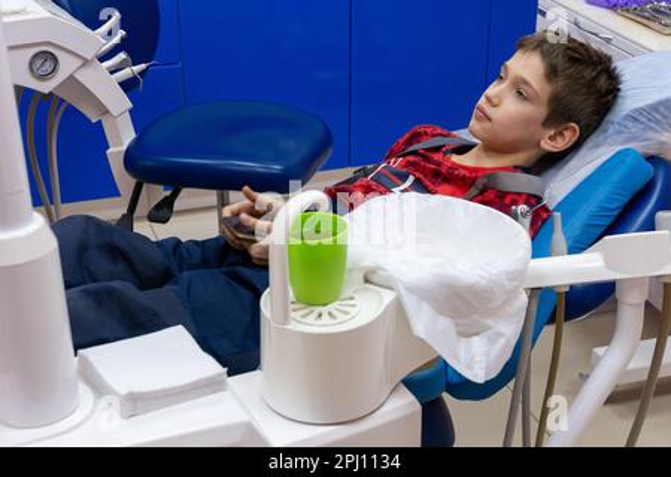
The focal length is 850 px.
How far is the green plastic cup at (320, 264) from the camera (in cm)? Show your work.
Opposite edges: (317, 210), (317, 306)
True span ≈ 9.3 cm
Apparent span = 306 - 210 = 96 px
Depth = focal length * true span / apparent span = 850 * 9.3 / 96 = 82.3 cm
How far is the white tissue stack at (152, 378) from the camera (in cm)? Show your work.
Opposite edges: (90, 387), (211, 357)
True span ≈ 12.2 cm
Apparent span = sqrt((211 - 90)^2 + (387 - 357)^2) = 125 px
Depth = focal length * true span / apparent span = 850 * 12.2 / 125 = 83.0 cm
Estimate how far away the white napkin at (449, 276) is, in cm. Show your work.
Opposite edges: (467, 200), (467, 379)
True span ≈ 18.8 cm
Apparent span = 379 - 200 = 179 px
Depth = focal length * true span / apparent span = 850 * 18.8 / 179 = 89.3 cm
